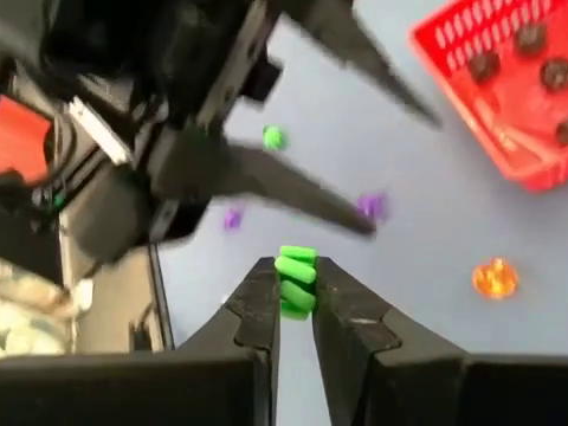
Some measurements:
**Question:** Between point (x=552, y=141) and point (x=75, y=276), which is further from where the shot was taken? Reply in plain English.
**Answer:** From the camera's viewpoint, the farther of point (x=75, y=276) and point (x=552, y=141) is point (x=75, y=276).

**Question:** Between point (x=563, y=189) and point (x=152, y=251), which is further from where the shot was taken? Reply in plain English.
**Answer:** From the camera's viewpoint, the farther of point (x=152, y=251) and point (x=563, y=189) is point (x=152, y=251).

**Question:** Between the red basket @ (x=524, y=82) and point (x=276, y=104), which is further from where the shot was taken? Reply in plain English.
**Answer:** From the camera's viewpoint, the farther of point (x=276, y=104) and the red basket @ (x=524, y=82) is point (x=276, y=104).

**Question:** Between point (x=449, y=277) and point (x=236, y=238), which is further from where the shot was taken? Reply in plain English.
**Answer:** From the camera's viewpoint, the farther of point (x=236, y=238) and point (x=449, y=277) is point (x=236, y=238).

